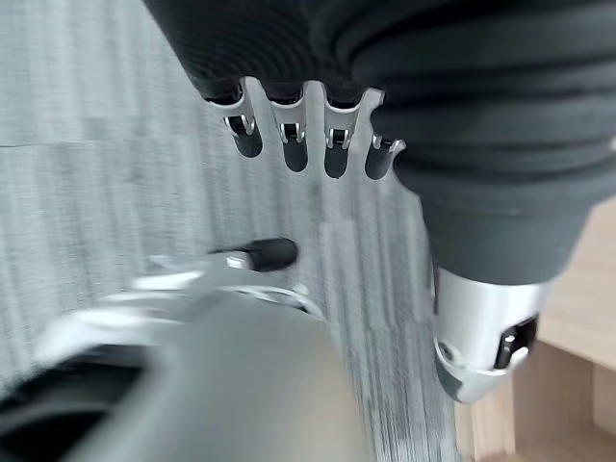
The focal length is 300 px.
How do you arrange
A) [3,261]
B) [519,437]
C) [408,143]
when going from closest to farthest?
[408,143] → [3,261] → [519,437]

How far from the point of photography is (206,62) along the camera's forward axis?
81mm

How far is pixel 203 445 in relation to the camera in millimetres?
78

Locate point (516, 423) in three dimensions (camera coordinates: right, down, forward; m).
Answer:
(0.467, 0.409, 0.696)

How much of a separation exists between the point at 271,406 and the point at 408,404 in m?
0.736

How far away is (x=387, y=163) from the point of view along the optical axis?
0.552 ft

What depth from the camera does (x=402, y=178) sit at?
72 mm

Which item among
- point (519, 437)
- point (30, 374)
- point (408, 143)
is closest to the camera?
point (408, 143)

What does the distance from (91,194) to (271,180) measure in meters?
0.328

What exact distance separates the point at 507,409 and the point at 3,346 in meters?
1.034

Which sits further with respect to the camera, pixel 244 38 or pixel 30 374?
pixel 30 374

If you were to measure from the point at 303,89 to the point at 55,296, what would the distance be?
0.653 metres

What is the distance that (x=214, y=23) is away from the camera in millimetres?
67

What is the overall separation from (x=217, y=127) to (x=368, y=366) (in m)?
0.600

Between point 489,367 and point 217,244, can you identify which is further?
point 217,244

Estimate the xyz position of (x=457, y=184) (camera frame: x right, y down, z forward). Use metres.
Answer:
(0.029, -0.013, 0.061)

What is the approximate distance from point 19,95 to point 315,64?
71.4 cm

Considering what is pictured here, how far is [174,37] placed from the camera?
7.5 cm

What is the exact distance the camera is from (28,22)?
0.512 metres

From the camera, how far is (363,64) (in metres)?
0.062

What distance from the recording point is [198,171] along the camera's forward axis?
1.926 ft

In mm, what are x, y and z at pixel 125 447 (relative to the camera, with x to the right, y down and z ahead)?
(-48, 51, 76)
